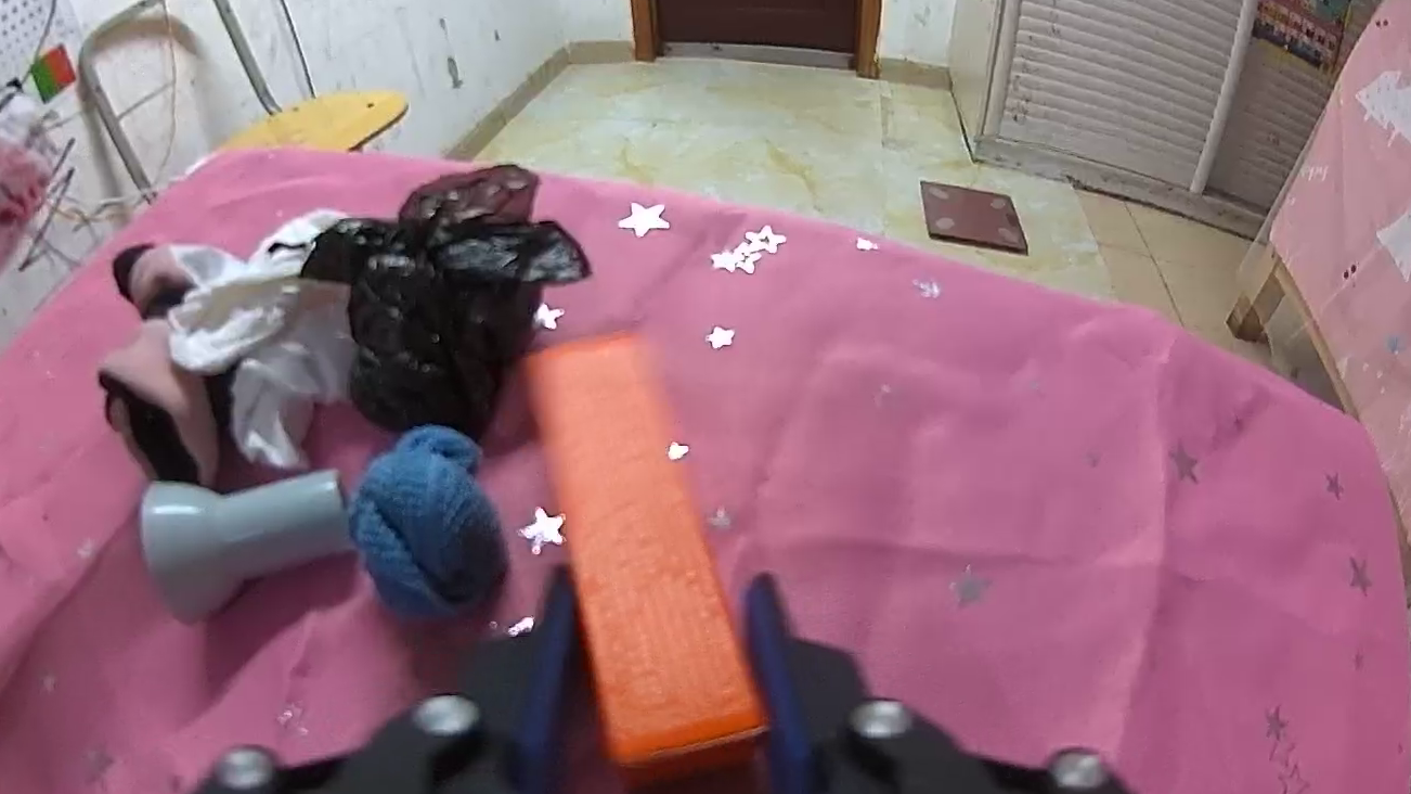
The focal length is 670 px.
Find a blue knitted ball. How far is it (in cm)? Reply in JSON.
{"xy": [422, 522], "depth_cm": 11.6}
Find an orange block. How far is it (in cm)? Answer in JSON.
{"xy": [675, 689], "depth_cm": 9.6}
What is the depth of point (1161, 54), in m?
1.19
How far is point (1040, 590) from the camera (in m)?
0.12
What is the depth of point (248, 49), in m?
0.87
